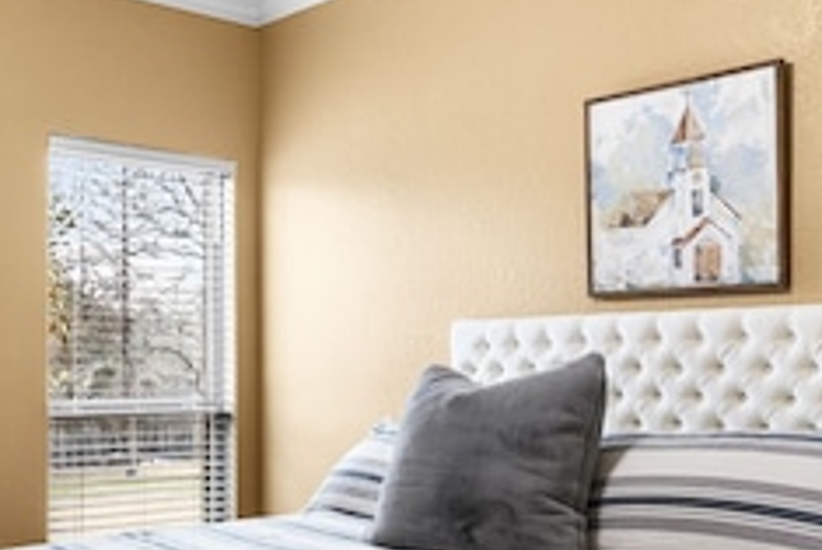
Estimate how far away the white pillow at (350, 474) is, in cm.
340.6
